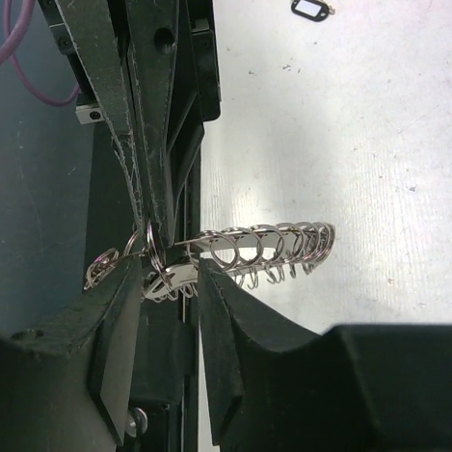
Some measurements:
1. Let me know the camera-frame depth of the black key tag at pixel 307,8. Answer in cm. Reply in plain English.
From the viewpoint of this photo, the black key tag at pixel 307,8 is 45.9 cm away.
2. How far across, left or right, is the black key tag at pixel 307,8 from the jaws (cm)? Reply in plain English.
The horizontal offset in the image from the tool tip to the black key tag at pixel 307,8 is 16.4 cm to the right.
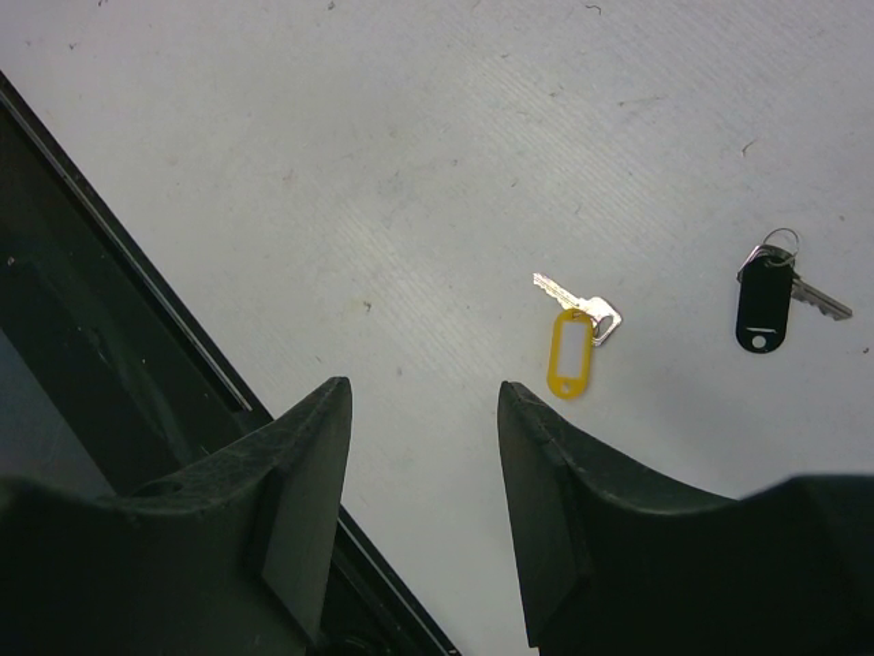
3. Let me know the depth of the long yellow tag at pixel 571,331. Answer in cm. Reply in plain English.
From the viewpoint of this photo, the long yellow tag at pixel 571,331 is 28.7 cm away.
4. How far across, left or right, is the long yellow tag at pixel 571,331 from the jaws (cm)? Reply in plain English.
The horizontal offset in the image from the tool tip to the long yellow tag at pixel 571,331 is 7.6 cm to the right.
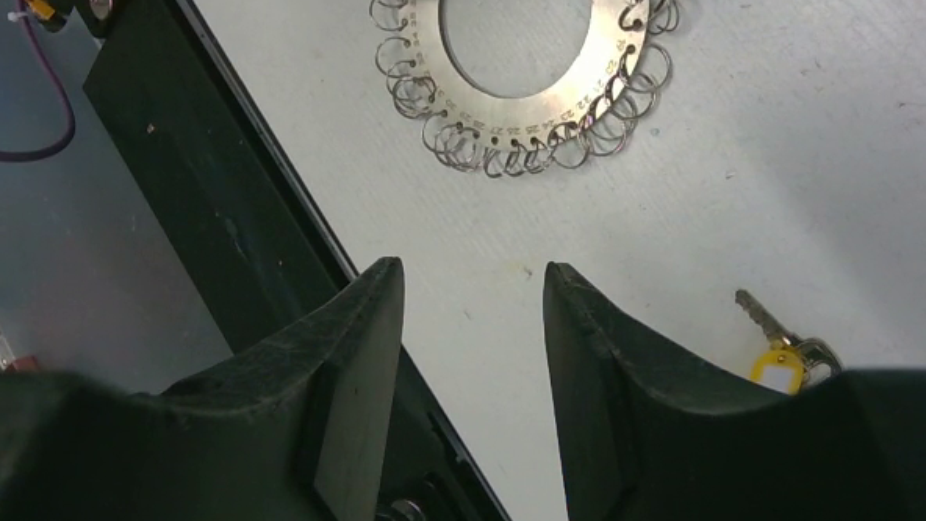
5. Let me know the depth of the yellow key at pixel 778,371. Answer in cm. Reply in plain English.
From the viewpoint of this photo, the yellow key at pixel 778,371 is 26.5 cm away.
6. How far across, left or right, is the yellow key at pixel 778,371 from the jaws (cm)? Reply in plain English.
The horizontal offset in the image from the tool tip to the yellow key at pixel 778,371 is 13.0 cm to the right.
